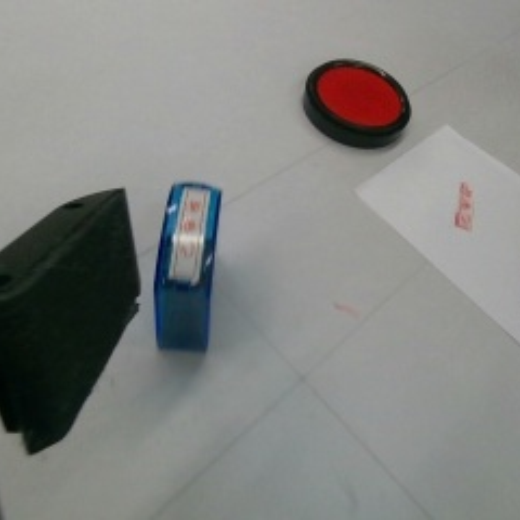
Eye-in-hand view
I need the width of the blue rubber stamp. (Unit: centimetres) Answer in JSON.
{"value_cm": 2.0}
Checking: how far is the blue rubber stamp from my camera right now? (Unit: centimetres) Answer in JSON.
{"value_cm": 15.9}
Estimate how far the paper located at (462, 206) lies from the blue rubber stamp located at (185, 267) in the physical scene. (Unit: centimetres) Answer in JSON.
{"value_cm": 18.4}
